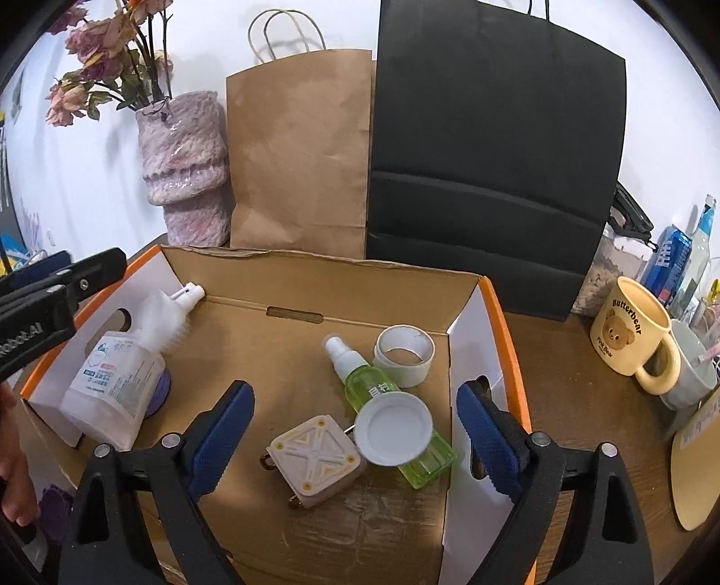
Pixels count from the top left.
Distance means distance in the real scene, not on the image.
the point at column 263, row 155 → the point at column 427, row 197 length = 20.3 centimetres
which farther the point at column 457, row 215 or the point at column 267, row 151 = The point at column 267, row 151
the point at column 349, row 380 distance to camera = 17.8 centimetres
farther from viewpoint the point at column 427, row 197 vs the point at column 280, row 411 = The point at column 427, row 197
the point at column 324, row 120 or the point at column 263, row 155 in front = The point at column 324, row 120
